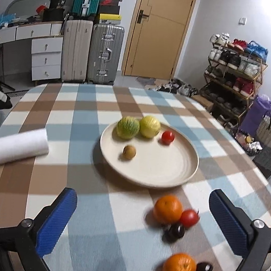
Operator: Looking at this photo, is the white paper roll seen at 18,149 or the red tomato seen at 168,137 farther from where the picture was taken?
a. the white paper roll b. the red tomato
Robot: b
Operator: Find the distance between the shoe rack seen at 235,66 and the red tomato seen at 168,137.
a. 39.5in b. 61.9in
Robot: b
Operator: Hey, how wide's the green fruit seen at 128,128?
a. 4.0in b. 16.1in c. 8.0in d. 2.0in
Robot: d
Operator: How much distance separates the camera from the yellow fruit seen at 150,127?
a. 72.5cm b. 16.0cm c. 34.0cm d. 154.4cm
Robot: c
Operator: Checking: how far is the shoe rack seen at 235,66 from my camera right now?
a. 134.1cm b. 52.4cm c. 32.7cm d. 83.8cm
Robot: a
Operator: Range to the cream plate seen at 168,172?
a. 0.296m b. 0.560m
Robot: a
